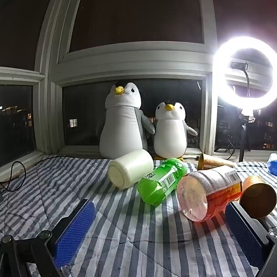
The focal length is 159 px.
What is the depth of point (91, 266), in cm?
15.1
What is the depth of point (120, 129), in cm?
51.3
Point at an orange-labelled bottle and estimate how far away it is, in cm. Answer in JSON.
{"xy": [208, 196], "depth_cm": 21.8}
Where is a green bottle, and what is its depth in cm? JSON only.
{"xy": [162, 182], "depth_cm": 28.7}
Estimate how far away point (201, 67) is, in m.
0.513
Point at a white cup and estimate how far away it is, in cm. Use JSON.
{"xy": [131, 168], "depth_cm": 34.7}
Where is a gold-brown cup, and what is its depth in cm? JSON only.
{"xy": [259, 197], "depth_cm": 26.5}
